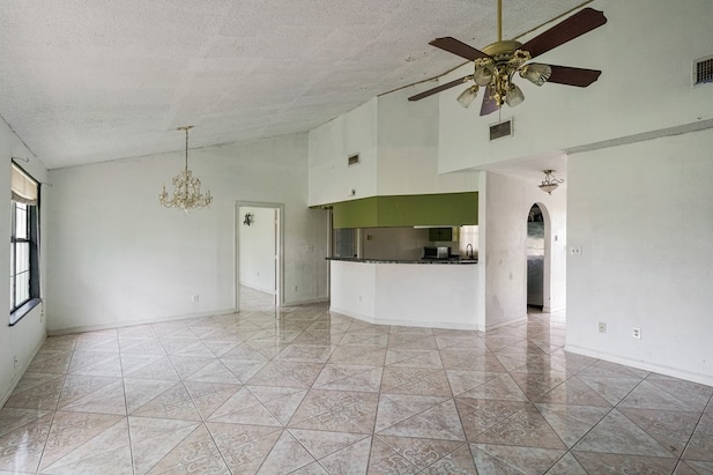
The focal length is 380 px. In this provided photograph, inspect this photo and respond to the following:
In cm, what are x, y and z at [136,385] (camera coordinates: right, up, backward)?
(-213, -143, -366)

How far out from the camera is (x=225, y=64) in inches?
120

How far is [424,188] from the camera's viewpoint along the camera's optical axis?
5.90 m

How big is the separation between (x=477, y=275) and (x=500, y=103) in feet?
11.3

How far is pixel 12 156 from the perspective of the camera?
11.5 ft

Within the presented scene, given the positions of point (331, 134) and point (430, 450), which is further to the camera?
point (331, 134)

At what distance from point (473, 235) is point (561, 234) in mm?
2042

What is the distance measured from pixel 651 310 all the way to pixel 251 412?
411 cm

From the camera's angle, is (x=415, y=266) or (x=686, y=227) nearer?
(x=686, y=227)

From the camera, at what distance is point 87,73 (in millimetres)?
2542

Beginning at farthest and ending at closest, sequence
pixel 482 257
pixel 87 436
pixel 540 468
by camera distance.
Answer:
pixel 482 257, pixel 87 436, pixel 540 468

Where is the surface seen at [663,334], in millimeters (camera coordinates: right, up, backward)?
(3172, -1002, -3836)

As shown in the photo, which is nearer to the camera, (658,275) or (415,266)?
(658,275)

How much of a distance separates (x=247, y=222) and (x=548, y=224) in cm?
731

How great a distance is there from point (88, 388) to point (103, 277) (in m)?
2.78

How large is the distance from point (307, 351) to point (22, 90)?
3648 mm

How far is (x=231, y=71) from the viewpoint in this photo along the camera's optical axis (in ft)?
10.7

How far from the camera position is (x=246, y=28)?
102 inches

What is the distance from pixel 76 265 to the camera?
5676 millimetres

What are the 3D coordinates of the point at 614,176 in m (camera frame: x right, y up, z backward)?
(2.89, 0.69, -4.18)

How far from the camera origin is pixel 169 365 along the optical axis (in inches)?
166

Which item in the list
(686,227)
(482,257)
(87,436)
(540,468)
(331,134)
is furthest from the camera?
(331,134)

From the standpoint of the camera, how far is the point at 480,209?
566 centimetres
